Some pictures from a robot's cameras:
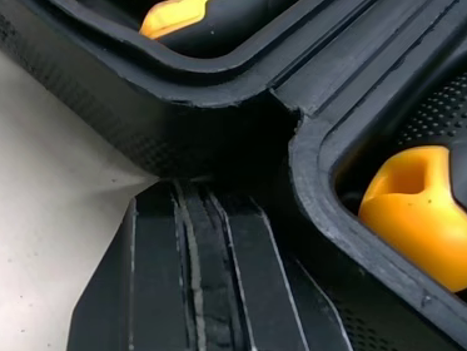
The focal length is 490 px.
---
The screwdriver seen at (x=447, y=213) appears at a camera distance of 7.8cm.
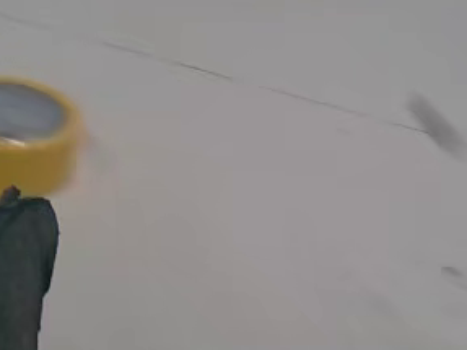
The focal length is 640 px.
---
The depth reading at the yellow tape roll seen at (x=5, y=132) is 20.4cm.
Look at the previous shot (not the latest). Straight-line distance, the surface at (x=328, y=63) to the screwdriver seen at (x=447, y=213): 3.1cm.
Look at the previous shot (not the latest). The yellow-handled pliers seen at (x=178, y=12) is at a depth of 9.0cm.
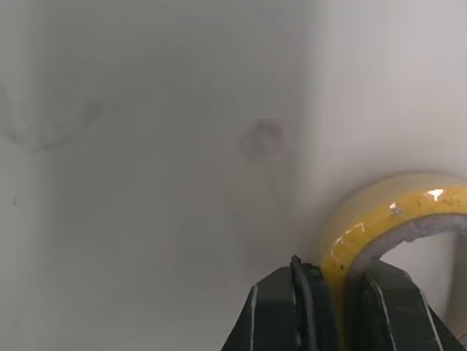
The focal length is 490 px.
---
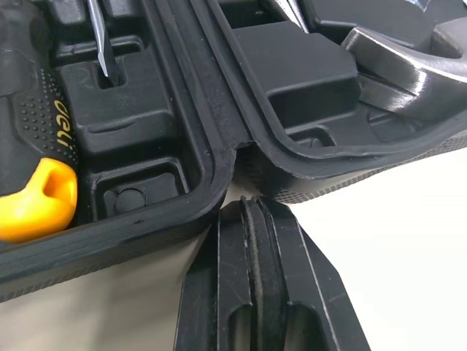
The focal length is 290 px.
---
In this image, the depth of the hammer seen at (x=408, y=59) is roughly 9.7cm.
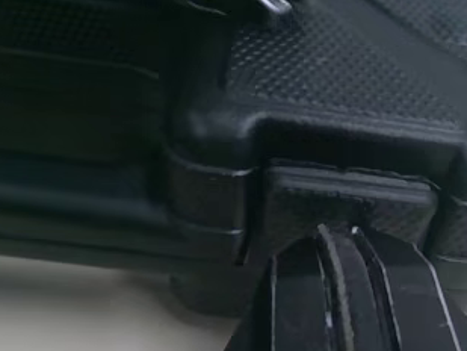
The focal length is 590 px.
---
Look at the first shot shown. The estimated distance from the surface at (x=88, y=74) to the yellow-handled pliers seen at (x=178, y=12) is 2.0cm.
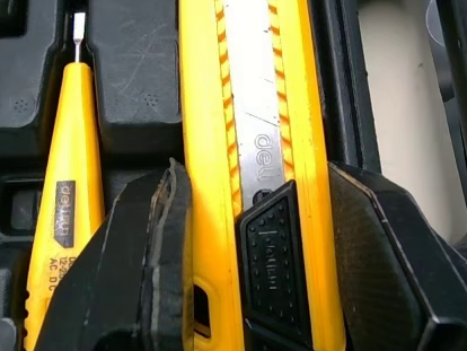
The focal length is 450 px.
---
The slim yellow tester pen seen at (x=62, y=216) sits 10.2cm from the camera.
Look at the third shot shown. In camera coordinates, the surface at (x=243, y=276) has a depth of 9.9cm.
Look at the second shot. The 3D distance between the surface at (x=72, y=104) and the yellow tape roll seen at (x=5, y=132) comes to 3.5cm.
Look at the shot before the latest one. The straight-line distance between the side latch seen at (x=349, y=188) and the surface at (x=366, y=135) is 0.9cm.
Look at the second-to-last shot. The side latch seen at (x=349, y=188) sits 9.2cm from the camera.
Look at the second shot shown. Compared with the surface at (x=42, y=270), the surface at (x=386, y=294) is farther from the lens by 11.3cm.
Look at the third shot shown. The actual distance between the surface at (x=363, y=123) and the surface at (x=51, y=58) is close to 5.9cm.
